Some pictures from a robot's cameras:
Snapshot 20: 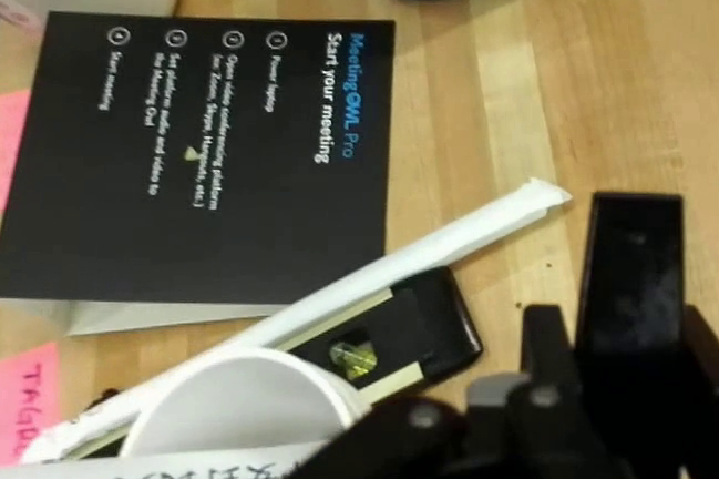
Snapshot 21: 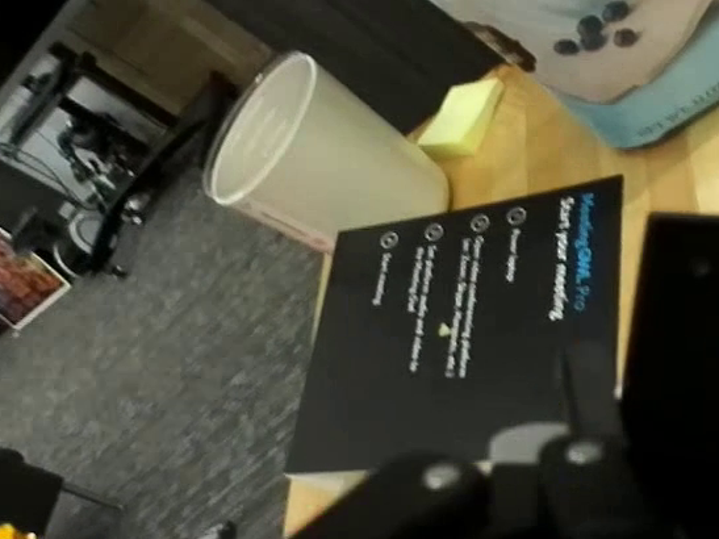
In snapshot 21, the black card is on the right.
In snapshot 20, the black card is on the left.
